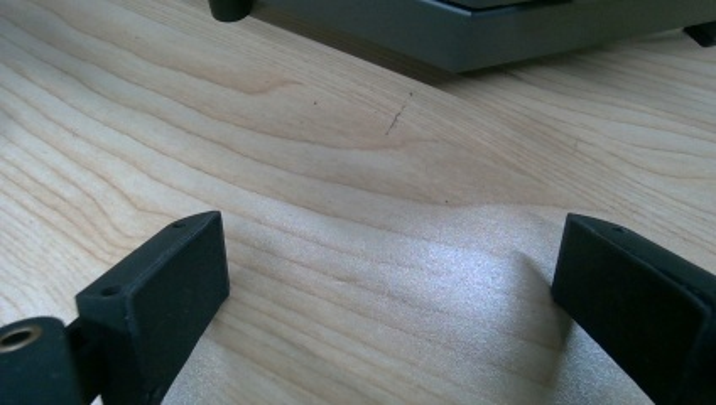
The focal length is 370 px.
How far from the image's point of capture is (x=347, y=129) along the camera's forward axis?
0.111 m

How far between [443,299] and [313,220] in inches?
1.50

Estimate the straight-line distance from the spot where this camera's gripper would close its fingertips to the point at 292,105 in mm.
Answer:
47

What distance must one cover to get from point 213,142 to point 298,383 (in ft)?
0.231

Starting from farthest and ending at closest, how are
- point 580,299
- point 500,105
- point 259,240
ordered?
1. point 500,105
2. point 259,240
3. point 580,299

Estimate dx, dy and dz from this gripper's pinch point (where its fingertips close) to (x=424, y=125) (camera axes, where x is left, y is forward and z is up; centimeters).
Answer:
(-1.2, 0.0, 3.0)

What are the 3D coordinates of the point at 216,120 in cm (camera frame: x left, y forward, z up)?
(4.3, 11.2, 2.5)

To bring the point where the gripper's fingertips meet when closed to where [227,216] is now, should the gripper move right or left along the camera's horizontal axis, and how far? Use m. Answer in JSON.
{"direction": "left", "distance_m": 0.043}

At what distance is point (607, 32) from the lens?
110 mm

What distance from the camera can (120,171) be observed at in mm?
102

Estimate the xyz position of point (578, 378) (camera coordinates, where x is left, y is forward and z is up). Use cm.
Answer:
(-4.7, 7.7, -3.7)

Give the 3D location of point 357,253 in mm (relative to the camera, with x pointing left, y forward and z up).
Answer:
(0, 93, -13)

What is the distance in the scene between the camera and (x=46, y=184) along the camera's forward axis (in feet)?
0.327

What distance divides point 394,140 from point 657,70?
98 mm

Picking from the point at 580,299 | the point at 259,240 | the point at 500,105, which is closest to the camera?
the point at 580,299

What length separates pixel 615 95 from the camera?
0.394 feet

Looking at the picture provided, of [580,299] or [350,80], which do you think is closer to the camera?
[580,299]

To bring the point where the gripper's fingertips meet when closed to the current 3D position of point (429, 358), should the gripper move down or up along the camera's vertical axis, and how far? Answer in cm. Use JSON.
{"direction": "down", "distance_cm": 2.8}

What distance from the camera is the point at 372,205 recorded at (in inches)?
3.91

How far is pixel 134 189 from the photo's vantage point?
100 mm

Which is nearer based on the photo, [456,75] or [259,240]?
[259,240]

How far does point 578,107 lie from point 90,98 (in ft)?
0.510

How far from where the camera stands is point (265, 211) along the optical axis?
9.8 centimetres

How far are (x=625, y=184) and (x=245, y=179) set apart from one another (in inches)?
4.25

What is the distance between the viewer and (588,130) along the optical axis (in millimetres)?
113

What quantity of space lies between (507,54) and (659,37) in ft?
0.250
